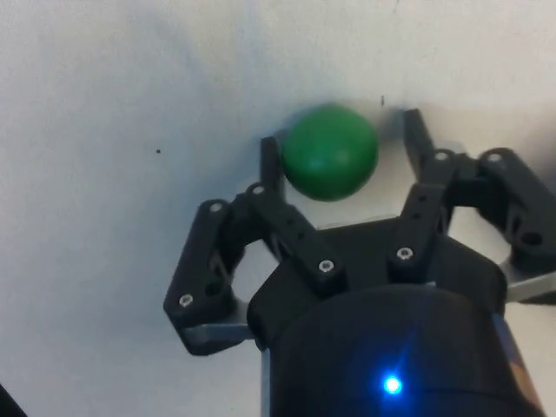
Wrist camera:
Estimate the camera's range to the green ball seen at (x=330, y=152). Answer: 22 centimeters.
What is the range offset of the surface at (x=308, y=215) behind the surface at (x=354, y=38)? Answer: 7 centimeters.
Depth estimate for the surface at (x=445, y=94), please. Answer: 25 centimeters.
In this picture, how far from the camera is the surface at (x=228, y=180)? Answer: 28 centimeters.
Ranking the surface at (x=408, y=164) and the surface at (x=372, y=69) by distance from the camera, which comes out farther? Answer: The surface at (x=408, y=164).
